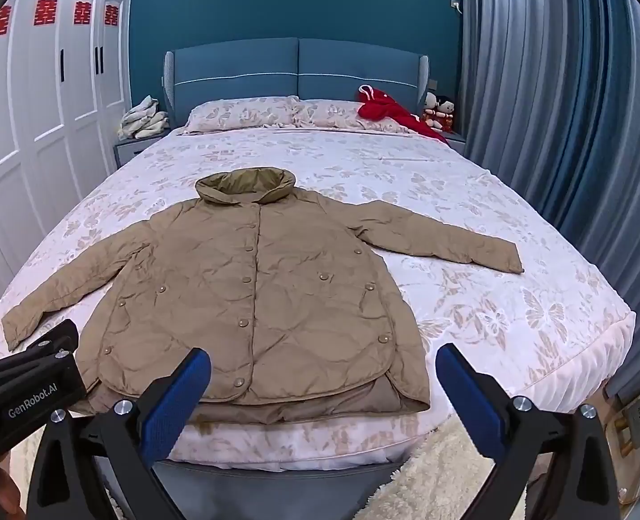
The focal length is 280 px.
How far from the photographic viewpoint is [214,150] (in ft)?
3.551

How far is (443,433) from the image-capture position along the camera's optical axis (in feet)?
0.828

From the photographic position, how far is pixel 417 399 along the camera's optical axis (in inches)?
10.98

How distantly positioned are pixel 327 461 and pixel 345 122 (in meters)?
1.600

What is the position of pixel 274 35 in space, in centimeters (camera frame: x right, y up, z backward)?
(-32.0, 159.3, -145.4)

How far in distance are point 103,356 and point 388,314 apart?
37.6cm

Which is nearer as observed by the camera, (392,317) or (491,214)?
(392,317)

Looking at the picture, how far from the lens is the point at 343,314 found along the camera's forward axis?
1.194ft

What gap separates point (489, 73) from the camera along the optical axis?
52.34 inches

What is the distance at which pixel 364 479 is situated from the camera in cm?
23.8

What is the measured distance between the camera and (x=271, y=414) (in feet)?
0.826

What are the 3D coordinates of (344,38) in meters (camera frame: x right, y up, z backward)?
(0.177, 1.617, -1.522)

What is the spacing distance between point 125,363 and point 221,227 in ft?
1.024

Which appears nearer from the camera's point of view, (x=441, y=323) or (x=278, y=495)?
(x=278, y=495)

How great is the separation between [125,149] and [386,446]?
7.405 ft

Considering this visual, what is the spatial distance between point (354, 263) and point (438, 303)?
15.9cm

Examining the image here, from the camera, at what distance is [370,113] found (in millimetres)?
1459

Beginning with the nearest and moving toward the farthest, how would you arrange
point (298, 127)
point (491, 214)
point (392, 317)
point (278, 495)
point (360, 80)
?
point (278, 495)
point (392, 317)
point (491, 214)
point (298, 127)
point (360, 80)

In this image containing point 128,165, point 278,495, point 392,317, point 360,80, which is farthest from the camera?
point 360,80

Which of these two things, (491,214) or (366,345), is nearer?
(366,345)

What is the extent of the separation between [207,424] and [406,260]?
44.2 centimetres

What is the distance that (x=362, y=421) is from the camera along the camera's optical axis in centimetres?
27.6

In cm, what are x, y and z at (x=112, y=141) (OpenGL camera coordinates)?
(-156.2, 90.3, -149.9)
